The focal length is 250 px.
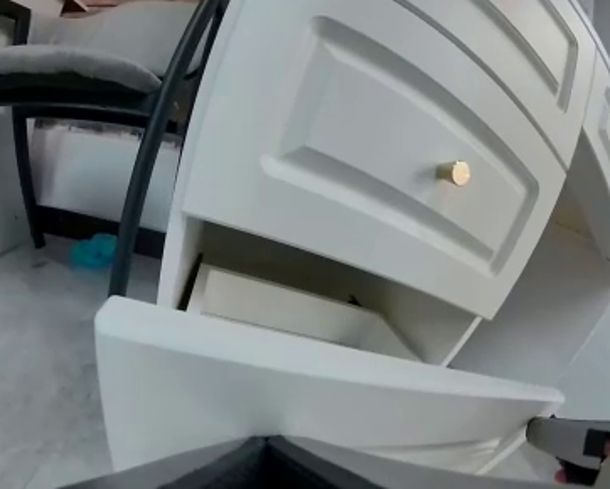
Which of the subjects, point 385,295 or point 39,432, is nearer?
point 39,432

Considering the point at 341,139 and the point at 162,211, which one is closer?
the point at 341,139

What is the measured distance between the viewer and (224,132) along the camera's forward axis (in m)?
0.174

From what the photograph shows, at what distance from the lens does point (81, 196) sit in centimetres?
63.3

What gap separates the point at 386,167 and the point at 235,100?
12.3cm

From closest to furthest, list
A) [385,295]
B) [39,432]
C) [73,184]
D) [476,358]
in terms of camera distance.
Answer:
[39,432]
[385,295]
[73,184]
[476,358]

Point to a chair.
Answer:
[58,69]

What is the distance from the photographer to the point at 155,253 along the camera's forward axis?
0.737m

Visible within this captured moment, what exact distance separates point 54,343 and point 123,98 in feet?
1.342

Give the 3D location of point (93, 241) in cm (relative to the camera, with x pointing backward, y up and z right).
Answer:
(-56.5, 3.9, -56.9)

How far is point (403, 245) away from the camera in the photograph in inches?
9.23

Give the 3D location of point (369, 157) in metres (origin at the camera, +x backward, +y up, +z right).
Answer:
(-0.204, 0.068, 0.051)

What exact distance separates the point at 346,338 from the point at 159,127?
45.3 cm

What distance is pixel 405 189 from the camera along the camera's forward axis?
0.219 m

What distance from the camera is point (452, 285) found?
0.264 m

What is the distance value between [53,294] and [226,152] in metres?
0.553

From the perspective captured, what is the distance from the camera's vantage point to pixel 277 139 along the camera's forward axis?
0.185 metres

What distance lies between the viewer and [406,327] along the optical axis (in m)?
0.415
